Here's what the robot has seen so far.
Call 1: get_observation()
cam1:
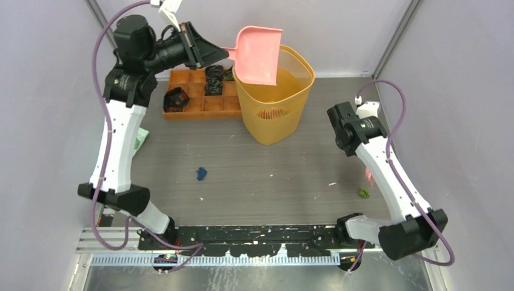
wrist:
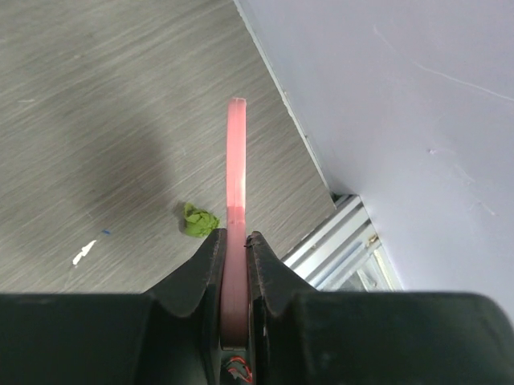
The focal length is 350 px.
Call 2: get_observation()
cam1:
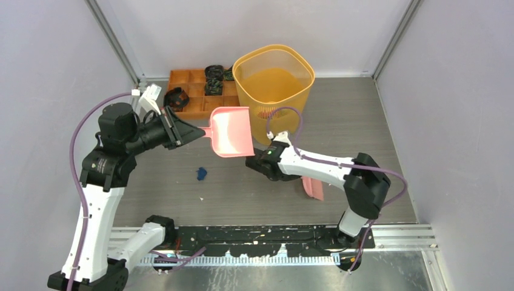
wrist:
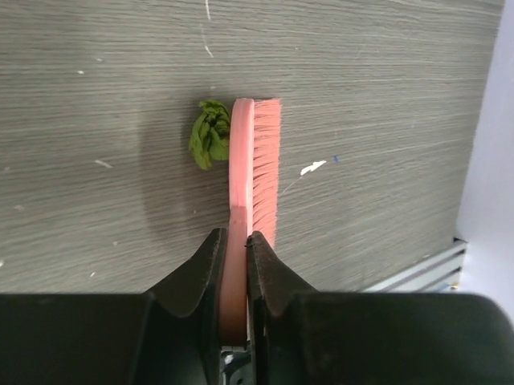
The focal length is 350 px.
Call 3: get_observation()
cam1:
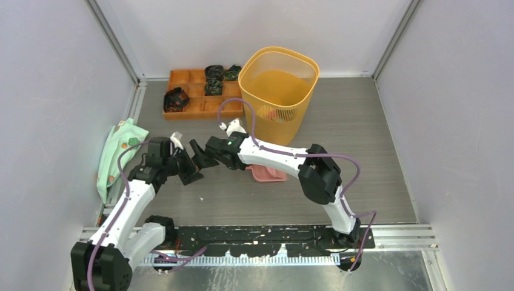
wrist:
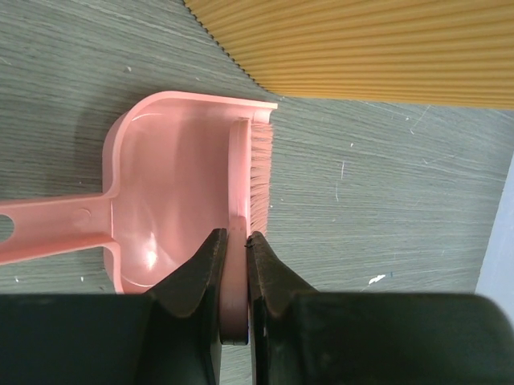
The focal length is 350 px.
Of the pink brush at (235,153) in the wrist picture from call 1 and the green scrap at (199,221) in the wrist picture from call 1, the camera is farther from the green scrap.
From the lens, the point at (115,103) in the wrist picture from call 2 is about 19 centimeters away.
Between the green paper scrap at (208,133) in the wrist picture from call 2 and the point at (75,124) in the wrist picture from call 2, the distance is 8 centimeters.
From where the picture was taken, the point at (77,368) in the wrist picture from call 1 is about 3 centimeters away.
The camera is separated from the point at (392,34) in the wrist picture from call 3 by 14 centimeters.
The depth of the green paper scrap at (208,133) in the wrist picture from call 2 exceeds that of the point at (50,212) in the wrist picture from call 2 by 3 centimeters.
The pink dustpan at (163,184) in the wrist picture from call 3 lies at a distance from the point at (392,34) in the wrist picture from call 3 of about 15 centimeters.
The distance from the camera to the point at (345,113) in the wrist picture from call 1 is 41 centimeters.
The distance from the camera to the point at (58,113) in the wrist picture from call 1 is 31 centimeters.
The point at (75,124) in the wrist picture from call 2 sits 18 centimeters from the camera.
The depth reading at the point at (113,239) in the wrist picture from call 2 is 21 centimeters.
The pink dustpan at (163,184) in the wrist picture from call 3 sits 22 centimeters from the camera.
